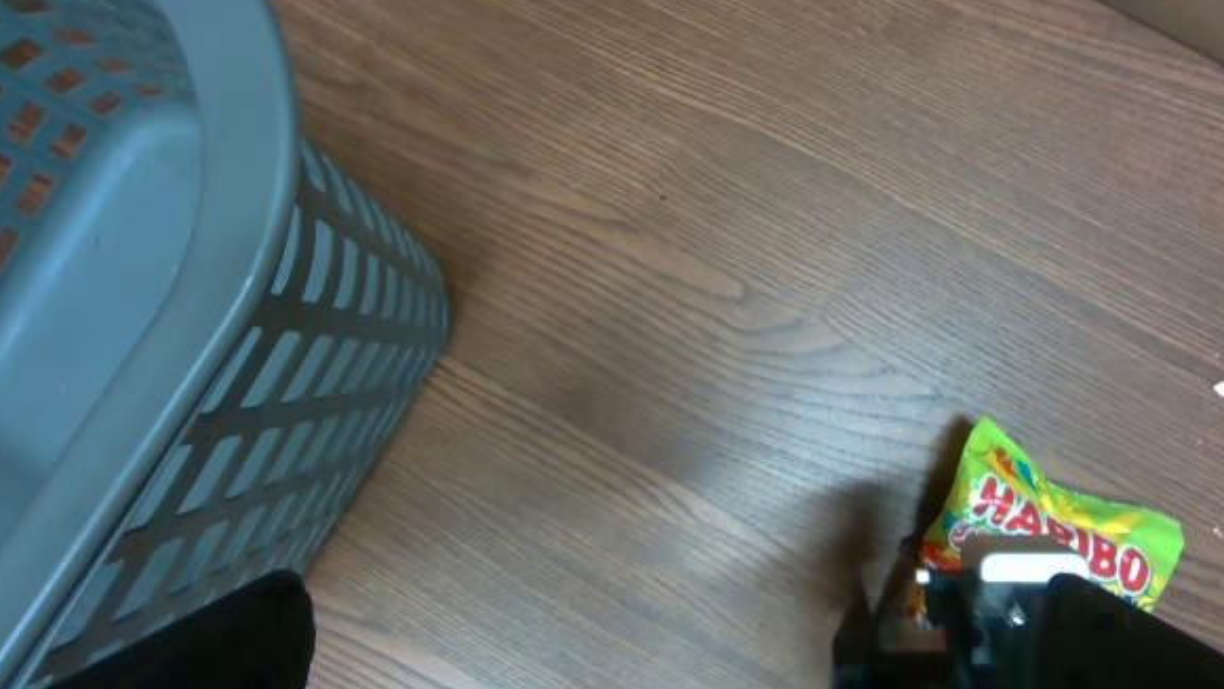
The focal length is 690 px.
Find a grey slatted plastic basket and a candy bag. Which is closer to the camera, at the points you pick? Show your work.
Grey slatted plastic basket: at (218, 306), depth ≈ 15.1 cm
Candy bag: at (1003, 502), depth ≈ 37.2 cm
Comparison: 15.1 < 37.2
Closer to the camera: grey slatted plastic basket
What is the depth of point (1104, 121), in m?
0.407
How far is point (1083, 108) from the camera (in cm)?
40.8
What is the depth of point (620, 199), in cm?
41.3
